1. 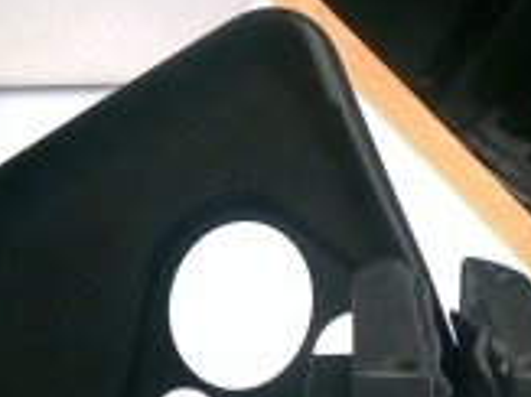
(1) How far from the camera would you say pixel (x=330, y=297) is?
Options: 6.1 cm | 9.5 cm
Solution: 9.5 cm
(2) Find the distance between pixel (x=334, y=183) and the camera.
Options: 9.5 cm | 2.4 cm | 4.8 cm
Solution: 9.5 cm
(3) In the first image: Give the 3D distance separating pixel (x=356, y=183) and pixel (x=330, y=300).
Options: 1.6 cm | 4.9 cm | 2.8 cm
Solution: 1.6 cm
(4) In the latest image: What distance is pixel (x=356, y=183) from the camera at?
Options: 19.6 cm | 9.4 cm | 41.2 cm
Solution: 9.4 cm
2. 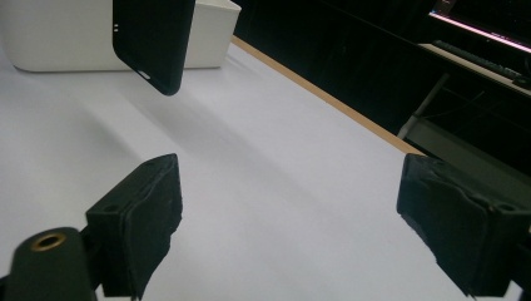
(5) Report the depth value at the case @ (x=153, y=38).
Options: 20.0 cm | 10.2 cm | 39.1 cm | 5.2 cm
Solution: 20.0 cm
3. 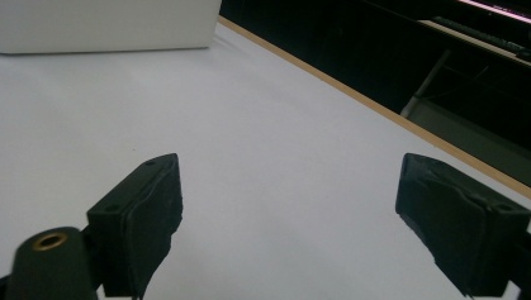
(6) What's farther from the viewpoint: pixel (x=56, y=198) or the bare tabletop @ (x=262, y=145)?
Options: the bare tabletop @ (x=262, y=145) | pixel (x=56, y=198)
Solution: the bare tabletop @ (x=262, y=145)
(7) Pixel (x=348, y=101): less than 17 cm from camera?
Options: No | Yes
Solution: No
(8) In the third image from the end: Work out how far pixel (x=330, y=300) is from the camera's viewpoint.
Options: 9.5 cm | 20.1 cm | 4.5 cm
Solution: 9.5 cm
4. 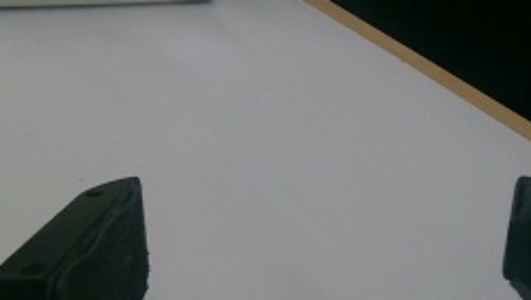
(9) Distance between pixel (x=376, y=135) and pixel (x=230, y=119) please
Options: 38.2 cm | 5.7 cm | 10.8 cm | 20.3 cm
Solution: 10.8 cm
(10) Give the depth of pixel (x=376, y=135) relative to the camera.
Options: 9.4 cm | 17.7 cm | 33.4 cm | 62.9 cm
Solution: 33.4 cm
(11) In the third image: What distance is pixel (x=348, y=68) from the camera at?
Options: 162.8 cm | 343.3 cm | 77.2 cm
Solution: 162.8 cm
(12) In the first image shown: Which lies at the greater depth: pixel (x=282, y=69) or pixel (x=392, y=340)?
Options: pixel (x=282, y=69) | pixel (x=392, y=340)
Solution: pixel (x=282, y=69)
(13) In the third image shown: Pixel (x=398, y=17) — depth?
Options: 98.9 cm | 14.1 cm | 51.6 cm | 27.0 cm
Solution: 98.9 cm
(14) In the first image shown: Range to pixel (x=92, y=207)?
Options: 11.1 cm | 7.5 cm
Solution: 11.1 cm
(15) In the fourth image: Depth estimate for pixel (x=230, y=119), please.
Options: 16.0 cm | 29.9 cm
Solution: 29.9 cm
